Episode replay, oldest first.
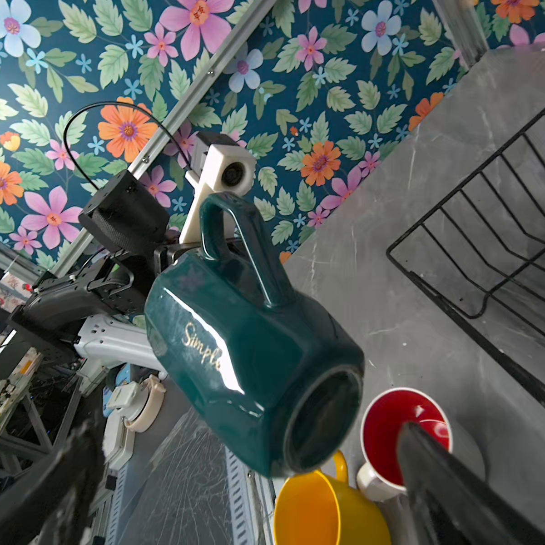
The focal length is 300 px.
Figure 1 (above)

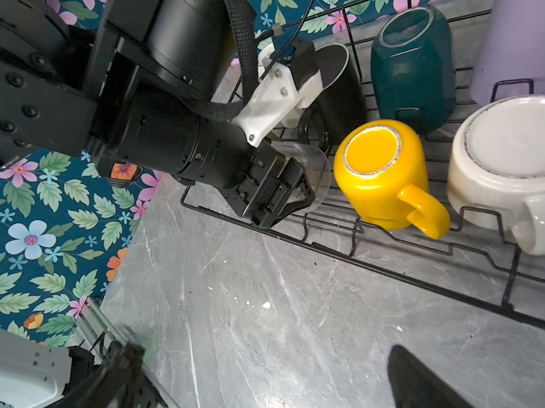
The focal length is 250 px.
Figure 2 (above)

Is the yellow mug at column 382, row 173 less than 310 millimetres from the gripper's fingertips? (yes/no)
Yes

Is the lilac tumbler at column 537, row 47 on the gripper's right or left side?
Right

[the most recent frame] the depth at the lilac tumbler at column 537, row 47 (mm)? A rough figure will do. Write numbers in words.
Two hundred fifteen millimetres

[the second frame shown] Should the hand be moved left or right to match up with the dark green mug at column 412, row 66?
Right

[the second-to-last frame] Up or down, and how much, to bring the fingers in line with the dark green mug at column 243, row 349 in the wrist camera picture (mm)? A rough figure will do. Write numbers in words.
Two millimetres up

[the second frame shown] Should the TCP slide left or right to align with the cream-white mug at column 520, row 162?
Right

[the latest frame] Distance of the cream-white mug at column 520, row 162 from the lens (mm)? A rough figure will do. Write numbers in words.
One hundred eighty-three millimetres

